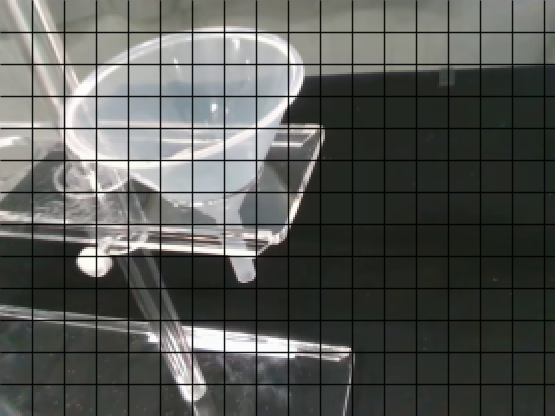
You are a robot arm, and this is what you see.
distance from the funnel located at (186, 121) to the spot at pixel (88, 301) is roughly 10.6 inches
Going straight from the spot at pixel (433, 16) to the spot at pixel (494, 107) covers 18.1 inches.
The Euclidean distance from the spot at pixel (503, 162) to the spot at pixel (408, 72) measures 8.7 inches.
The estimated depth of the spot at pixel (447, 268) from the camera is 16.1 inches.
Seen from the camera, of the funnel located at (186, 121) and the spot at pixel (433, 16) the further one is the spot at pixel (433, 16).
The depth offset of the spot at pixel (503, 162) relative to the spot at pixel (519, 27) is -18.1 inches.
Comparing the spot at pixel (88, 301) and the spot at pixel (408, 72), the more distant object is the spot at pixel (408, 72).
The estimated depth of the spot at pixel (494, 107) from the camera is 22.8 inches.
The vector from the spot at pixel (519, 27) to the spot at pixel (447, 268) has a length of 28.7 inches.
